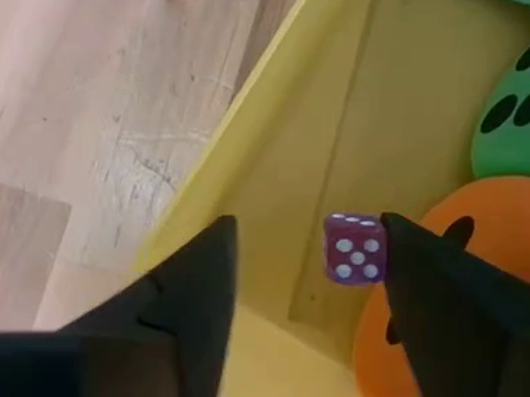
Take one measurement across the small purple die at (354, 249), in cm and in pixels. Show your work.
True size: about 1.6 cm
Edges: (354, 213), (354, 284)
Apparent size = 284 - 213 = 71 px
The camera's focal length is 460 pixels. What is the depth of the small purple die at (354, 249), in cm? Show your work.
Distance = focal length * true size / apparent size = 460 * 1.6 / 71 = 10.4 cm
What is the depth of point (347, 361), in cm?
17.0
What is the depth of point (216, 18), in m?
0.18
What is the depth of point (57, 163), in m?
0.17
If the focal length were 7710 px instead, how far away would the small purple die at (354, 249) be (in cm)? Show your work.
Distance = focal length * true size / apparent size = 7710 * 1.6 / 71 = 173.7 cm
